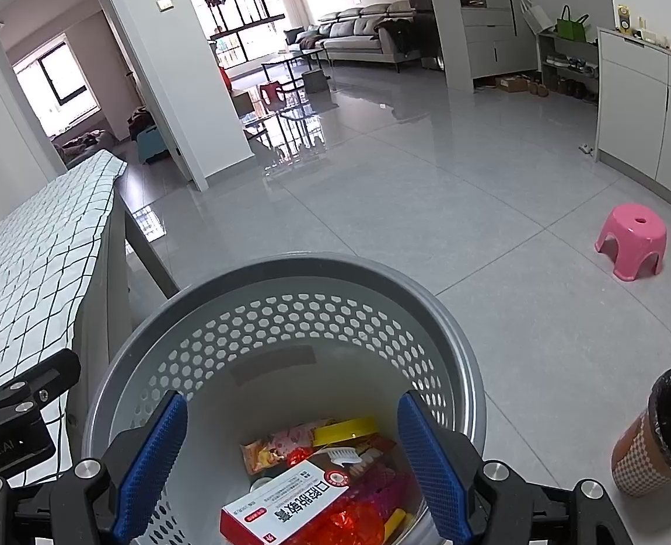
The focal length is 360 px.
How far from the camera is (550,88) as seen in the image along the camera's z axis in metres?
2.791

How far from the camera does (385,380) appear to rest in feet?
1.012

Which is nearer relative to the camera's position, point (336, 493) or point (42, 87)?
point (336, 493)

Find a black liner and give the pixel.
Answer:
(670,435)

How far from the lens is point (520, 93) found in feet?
9.014

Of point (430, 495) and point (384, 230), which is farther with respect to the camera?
point (384, 230)

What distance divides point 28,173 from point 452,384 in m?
2.462

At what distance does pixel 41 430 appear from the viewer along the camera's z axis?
81 millimetres

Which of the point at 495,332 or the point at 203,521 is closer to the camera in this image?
the point at 203,521

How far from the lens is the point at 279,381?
361 millimetres

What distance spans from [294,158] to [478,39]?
6.905 ft

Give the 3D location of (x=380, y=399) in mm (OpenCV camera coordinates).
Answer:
(45, 120, 327)

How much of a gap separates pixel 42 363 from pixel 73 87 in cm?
657.2

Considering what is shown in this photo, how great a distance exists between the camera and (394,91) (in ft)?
10.489

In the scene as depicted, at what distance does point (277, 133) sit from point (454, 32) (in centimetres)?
187.5

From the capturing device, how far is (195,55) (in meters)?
1.778

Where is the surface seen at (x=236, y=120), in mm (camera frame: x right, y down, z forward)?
(-623, -1020, 2161)

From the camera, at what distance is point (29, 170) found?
1.549m
